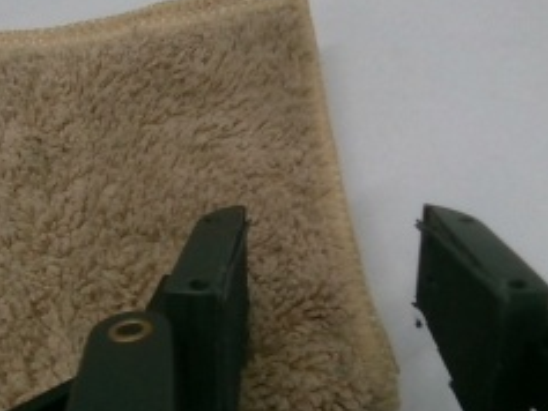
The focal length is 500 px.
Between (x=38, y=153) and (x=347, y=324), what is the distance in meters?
0.092

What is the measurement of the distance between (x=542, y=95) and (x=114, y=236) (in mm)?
134

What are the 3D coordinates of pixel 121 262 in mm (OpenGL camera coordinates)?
(-34, -13, -114)

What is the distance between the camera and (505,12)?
0.172 meters

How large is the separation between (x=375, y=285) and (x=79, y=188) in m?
0.081

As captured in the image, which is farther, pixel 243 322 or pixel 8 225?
pixel 8 225

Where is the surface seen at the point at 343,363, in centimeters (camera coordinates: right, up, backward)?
(1.5, -3.4, -10.7)

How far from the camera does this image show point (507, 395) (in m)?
0.071

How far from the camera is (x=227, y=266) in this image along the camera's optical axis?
7.9 centimetres

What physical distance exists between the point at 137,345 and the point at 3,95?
0.105 m

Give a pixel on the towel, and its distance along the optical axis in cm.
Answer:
(58, 227), 12.7 cm

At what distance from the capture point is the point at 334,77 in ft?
0.526

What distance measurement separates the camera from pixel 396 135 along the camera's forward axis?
0.151 m

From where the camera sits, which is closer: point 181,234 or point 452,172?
point 181,234

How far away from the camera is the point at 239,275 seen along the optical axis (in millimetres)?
86

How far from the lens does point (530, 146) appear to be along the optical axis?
14.8cm

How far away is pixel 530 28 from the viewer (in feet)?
0.553
